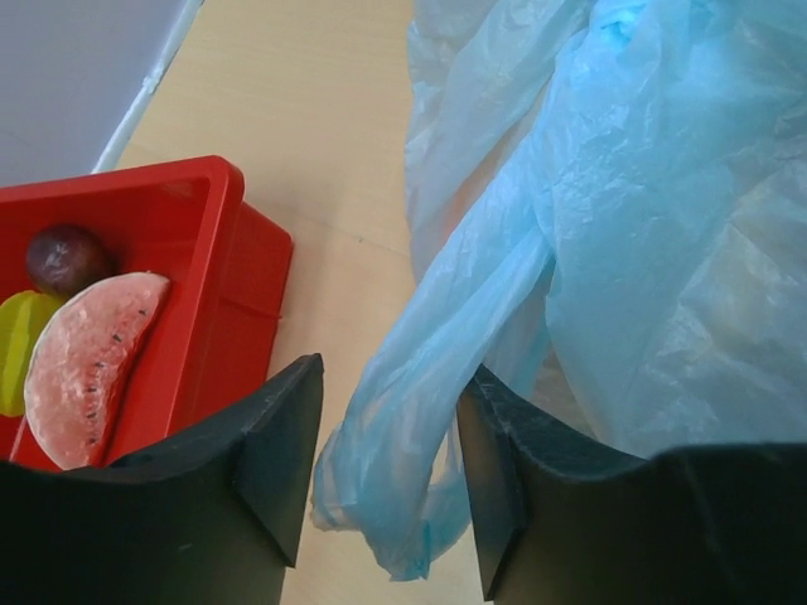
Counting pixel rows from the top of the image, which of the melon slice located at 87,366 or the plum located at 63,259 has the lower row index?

the plum

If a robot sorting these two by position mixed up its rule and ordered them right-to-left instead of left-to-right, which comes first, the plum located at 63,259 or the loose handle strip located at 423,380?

the loose handle strip

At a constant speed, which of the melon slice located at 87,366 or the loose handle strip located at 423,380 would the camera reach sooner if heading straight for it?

the loose handle strip

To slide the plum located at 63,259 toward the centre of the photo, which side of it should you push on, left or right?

left

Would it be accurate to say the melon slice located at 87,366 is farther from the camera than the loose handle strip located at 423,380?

yes

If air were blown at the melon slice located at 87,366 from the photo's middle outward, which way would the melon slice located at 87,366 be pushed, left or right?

left

